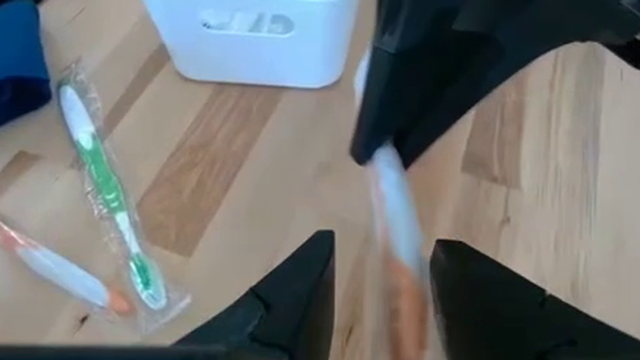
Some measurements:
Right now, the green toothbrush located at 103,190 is 9 in from the gripper tips.
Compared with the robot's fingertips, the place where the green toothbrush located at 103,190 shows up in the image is higher.
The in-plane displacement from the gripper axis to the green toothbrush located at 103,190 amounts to 6 in left and 2 in down.
